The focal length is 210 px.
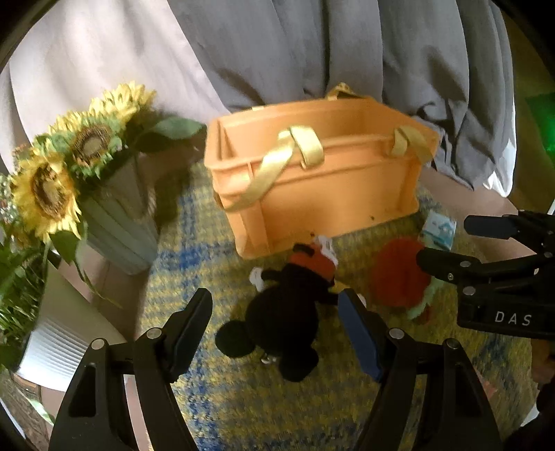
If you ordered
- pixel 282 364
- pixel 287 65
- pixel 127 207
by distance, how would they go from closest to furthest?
pixel 282 364 < pixel 127 207 < pixel 287 65

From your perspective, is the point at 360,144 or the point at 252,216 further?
the point at 252,216

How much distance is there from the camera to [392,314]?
0.651 feet

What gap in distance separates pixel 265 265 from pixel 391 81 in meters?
0.46

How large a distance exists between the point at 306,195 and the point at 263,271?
3.72 inches

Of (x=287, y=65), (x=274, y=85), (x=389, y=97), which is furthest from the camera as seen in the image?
(x=389, y=97)

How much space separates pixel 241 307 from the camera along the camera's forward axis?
0.757 ft

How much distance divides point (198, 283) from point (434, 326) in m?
0.29

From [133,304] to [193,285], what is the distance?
0.11 meters

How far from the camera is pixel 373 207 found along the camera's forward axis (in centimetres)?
27.6

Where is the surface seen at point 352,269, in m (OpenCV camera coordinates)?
(0.094, 0.041, 0.245)

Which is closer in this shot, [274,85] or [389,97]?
[274,85]

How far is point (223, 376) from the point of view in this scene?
0.582ft

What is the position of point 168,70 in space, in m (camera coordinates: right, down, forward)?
(-0.177, -0.272, 0.239)

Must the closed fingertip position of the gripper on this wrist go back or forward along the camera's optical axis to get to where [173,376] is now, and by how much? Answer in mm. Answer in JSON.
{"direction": "back", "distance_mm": 72}

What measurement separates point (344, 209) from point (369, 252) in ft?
0.21

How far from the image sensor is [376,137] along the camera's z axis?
18.2 cm

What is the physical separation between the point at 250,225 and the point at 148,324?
0.18 metres

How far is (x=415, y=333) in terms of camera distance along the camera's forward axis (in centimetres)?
17.7

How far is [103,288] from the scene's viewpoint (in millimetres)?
274

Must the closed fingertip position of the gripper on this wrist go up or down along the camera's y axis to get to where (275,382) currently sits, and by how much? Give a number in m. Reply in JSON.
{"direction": "down", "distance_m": 0.106}

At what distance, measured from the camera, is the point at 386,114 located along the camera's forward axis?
0.27 metres

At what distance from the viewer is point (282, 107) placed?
0.30 meters

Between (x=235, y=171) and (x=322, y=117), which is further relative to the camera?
(x=322, y=117)

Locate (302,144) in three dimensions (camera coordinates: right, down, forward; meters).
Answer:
(0.023, -0.078, 0.170)

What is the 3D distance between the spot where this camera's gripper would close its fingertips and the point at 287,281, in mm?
53

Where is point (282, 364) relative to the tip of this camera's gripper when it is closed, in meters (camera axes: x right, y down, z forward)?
(0.006, 0.073, 0.026)
